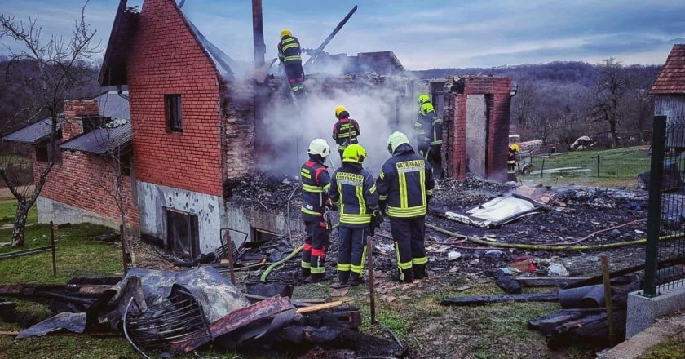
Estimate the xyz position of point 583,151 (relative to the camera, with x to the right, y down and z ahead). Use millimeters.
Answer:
(17526, -2046, 35531)

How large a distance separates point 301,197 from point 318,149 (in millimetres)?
3723

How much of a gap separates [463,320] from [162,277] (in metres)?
3.57

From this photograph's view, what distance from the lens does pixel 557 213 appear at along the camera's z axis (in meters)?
9.46

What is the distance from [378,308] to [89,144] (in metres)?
11.4

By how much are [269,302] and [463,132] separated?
9417 millimetres

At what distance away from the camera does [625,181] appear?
1894 cm

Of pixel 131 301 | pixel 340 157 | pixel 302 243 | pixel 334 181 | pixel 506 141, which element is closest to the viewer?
pixel 131 301

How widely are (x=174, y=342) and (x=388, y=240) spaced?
4.27m

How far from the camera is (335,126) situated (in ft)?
33.4

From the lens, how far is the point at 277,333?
4594 millimetres

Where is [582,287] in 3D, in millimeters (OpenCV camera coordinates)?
(2412, 1085, 4906)

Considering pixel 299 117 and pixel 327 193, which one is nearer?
pixel 327 193

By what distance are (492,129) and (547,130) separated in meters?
31.0

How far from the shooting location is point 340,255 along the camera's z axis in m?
6.55

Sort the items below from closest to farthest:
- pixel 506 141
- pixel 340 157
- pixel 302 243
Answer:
pixel 302 243 < pixel 340 157 < pixel 506 141

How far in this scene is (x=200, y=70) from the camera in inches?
435

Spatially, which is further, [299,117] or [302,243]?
[299,117]

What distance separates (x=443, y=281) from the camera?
6410 millimetres

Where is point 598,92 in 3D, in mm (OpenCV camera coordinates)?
(21783, -7400, 41625)

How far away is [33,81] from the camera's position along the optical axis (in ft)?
45.4

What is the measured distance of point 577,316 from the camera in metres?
4.55

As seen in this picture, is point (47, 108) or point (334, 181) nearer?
point (334, 181)
